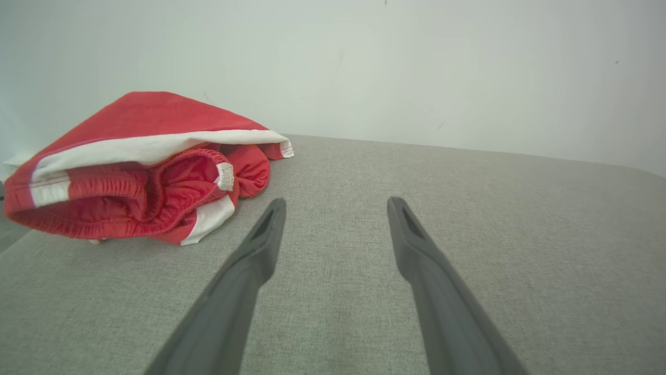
- Which object, the spot at (501,61) or the spot at (95,257), has more distance to the camera?
- the spot at (501,61)
- hey which is further back, the spot at (343,320) or the spot at (483,255)
- the spot at (483,255)
- Check which of the spot at (205,26) and the spot at (497,230) is farther from the camera.
- the spot at (205,26)
- The spot at (500,84) — depth?
- 586 millimeters
- Roughly how far is the spot at (205,26) from the spot at (95,257) in the actual scene?
- 548 millimeters
